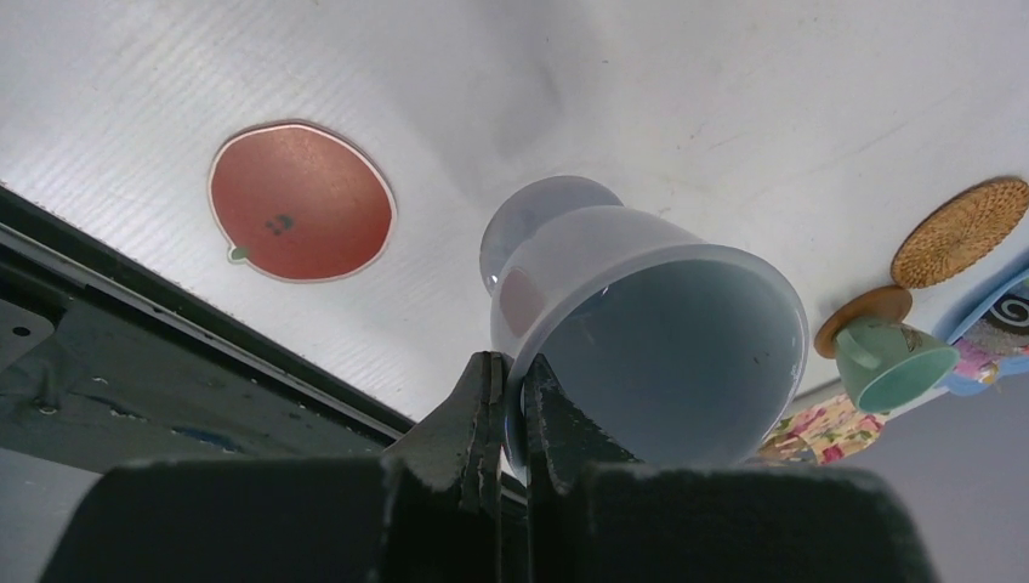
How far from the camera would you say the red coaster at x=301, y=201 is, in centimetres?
about 24.4 cm
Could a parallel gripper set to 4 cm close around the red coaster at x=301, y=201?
nope
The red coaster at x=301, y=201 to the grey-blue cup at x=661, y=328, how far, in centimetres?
about 17.1 cm
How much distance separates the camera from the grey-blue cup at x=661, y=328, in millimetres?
about 188 mm
